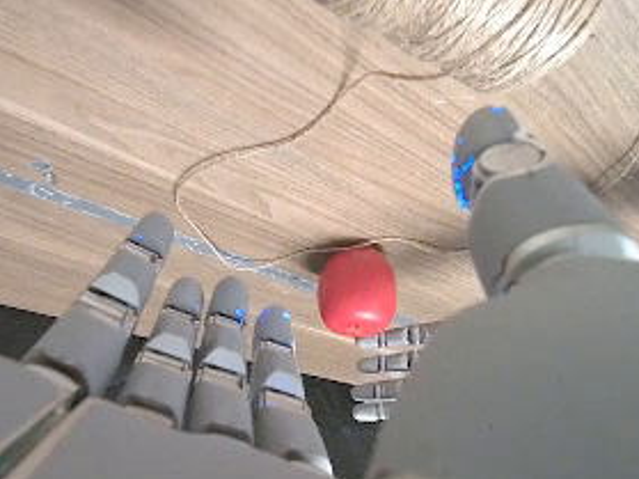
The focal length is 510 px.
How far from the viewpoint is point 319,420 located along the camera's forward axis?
0.83 meters

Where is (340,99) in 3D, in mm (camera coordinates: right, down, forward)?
(11, -77, 330)

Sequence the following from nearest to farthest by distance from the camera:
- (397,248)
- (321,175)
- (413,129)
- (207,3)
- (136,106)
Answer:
(207,3) < (136,106) < (413,129) < (321,175) < (397,248)

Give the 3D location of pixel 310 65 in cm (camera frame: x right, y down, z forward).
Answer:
(-0.7, -9.0, 30.8)

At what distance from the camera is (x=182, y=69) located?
0.994 ft

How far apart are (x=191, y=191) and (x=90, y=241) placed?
13.1 centimetres

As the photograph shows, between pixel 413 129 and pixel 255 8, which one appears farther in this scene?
pixel 413 129

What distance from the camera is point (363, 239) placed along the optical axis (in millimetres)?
482

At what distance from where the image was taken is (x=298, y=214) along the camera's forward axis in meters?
0.44

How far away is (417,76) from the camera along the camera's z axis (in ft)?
1.06

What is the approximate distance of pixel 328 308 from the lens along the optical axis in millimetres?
462

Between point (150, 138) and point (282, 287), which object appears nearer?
point (150, 138)

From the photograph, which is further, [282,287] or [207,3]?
[282,287]

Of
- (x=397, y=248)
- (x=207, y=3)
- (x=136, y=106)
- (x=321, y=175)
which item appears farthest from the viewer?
(x=397, y=248)

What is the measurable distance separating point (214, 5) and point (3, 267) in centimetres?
37.2

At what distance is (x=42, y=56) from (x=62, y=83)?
0.02 meters

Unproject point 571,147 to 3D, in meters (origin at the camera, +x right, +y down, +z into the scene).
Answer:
(0.172, -0.055, 0.389)

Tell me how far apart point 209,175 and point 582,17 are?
251mm

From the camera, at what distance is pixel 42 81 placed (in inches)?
11.78

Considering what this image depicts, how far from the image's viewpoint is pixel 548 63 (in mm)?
224

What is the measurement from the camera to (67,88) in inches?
12.02

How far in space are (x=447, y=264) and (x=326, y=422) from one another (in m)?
0.42

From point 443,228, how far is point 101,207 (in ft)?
0.97
